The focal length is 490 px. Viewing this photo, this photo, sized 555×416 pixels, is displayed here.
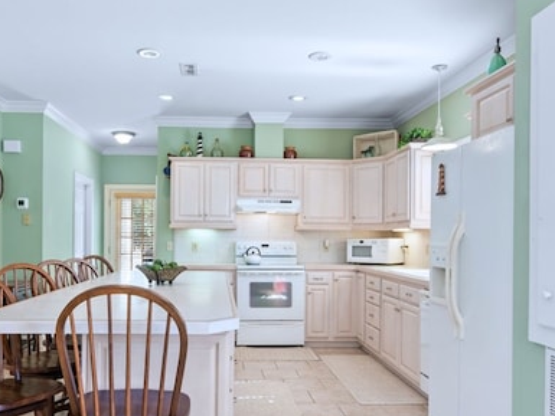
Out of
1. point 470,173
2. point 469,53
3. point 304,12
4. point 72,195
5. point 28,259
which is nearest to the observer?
point 470,173

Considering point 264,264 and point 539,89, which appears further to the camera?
point 264,264

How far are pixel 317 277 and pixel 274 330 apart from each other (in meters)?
0.77

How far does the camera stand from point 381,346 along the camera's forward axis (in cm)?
466

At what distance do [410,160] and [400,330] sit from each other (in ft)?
5.41

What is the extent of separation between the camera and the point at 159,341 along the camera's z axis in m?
1.88

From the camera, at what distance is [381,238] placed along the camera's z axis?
5.94 m

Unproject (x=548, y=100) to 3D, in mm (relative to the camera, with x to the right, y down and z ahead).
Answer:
(1003, -399, 1945)

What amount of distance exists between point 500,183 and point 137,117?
4.66m

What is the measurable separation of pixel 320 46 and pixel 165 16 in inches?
48.6

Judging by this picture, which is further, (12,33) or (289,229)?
(289,229)

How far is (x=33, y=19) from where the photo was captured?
10.6ft

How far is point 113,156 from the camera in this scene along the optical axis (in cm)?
806

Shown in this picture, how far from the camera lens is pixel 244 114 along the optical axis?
19.5ft

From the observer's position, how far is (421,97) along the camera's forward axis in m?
5.28

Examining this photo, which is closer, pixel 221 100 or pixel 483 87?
pixel 483 87

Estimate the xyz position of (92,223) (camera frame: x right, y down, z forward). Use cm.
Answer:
(-292, 25, 750)

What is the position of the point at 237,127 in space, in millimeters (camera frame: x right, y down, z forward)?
(-520, -1003, 6160)

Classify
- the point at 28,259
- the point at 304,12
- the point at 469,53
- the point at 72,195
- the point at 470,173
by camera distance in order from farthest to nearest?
1. the point at 72,195
2. the point at 28,259
3. the point at 469,53
4. the point at 304,12
5. the point at 470,173

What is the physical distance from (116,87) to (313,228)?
2.68 meters

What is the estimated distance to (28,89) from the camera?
15.7 ft

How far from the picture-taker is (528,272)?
2069 millimetres

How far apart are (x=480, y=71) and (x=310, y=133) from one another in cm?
234
